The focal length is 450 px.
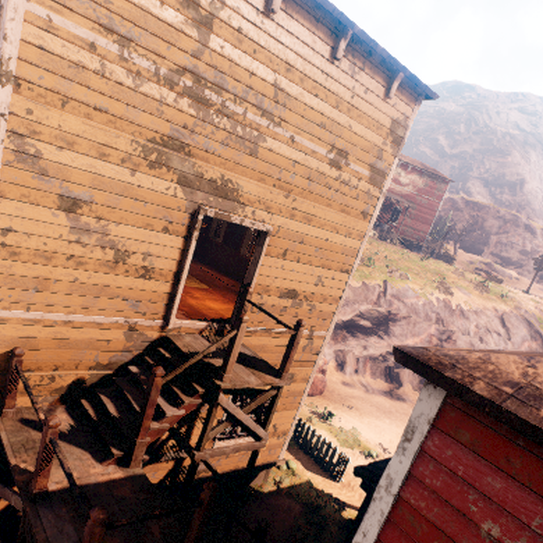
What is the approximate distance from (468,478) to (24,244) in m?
6.37

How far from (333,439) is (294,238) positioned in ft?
32.8

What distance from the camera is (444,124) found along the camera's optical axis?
250 feet

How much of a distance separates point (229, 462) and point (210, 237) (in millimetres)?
8018

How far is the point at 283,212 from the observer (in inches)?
368

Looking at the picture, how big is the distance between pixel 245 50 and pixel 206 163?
6.09 feet

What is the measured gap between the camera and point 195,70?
7.35m

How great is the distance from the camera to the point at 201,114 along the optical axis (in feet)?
25.0

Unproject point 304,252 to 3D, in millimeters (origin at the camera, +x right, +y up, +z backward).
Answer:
(737, 359, -10107)

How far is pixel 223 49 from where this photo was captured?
7.53 metres

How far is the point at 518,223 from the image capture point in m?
55.4

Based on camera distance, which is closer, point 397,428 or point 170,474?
point 170,474

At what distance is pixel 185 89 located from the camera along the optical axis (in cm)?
735

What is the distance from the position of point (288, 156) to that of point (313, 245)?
7.01ft

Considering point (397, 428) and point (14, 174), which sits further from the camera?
point (397, 428)

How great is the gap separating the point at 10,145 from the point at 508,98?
91.0 meters

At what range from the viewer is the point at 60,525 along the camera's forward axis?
510 cm

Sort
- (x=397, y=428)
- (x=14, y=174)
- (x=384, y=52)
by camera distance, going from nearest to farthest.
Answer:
(x=14, y=174) < (x=384, y=52) < (x=397, y=428)

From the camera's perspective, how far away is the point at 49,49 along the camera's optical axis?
610 centimetres

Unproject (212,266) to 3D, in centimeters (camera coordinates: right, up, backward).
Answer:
(-204, 8, -1558)

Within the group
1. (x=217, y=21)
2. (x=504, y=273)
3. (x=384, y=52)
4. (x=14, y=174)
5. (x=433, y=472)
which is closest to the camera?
(x=433, y=472)

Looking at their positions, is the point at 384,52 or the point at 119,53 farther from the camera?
the point at 384,52

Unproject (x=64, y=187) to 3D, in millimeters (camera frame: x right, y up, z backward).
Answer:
(-2980, 1166, -6670)
